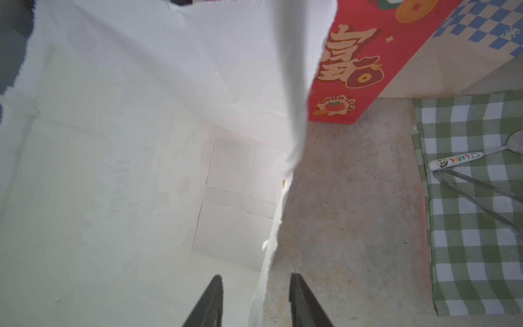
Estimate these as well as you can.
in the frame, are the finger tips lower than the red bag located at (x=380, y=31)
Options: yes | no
yes
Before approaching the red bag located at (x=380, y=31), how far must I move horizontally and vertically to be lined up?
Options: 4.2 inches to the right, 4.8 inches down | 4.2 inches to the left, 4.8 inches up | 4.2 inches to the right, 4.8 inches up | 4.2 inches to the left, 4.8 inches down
4.2 inches to the right, 4.8 inches up
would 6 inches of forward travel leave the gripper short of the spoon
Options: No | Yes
Yes
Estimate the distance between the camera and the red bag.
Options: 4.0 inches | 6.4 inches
6.4 inches
